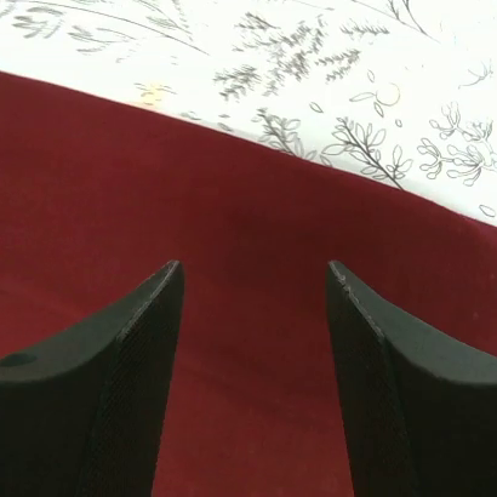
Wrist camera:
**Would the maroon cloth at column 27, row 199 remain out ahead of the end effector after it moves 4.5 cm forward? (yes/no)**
yes

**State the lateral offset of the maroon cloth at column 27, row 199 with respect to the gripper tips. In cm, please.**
left 10.2 cm

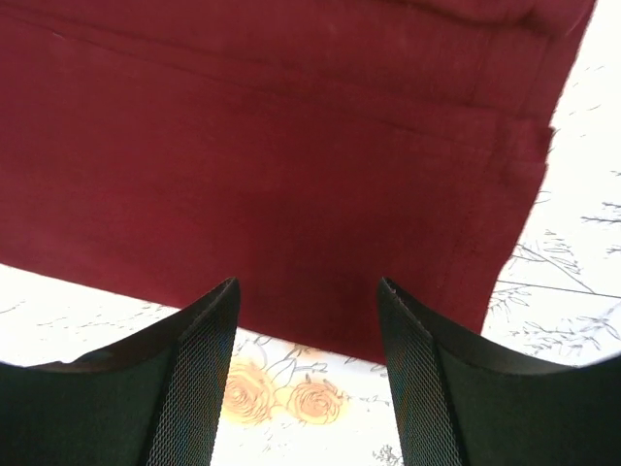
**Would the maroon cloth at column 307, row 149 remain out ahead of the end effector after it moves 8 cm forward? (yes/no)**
no

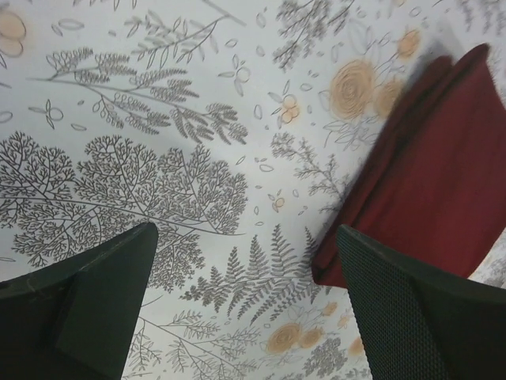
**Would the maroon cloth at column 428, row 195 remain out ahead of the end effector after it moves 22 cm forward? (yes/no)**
no

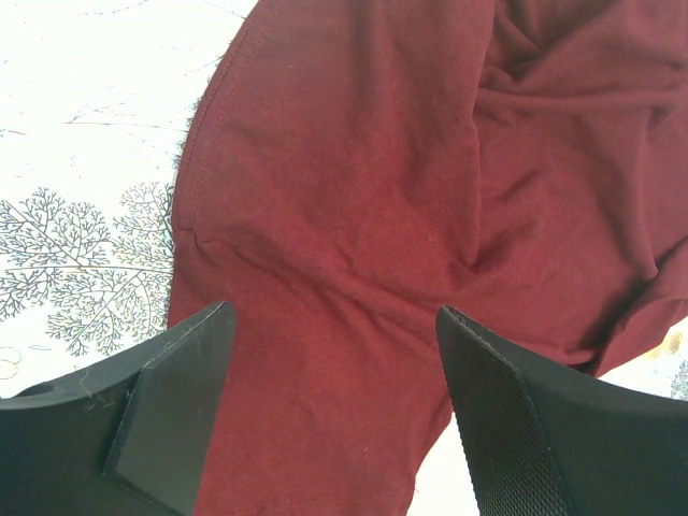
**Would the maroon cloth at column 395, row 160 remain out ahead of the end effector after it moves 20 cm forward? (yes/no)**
no

